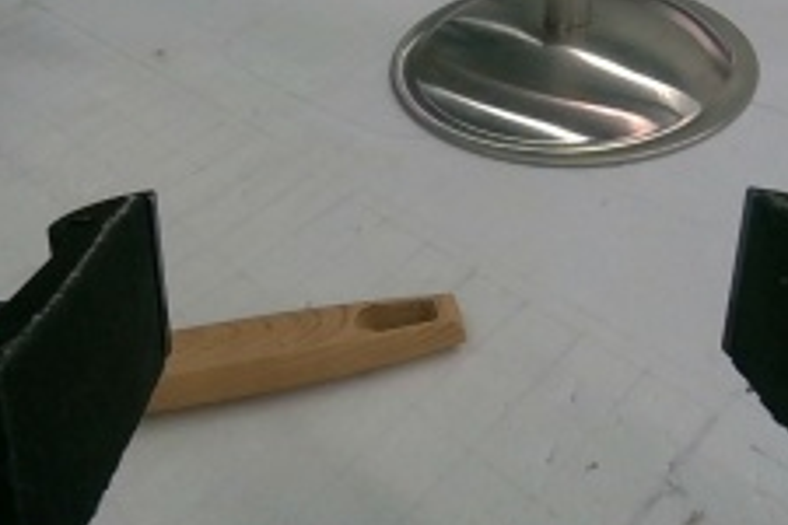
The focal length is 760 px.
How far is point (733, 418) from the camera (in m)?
0.190
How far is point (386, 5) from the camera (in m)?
0.377
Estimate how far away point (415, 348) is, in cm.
21.3
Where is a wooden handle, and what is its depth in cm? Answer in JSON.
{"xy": [271, 355], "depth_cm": 20.6}
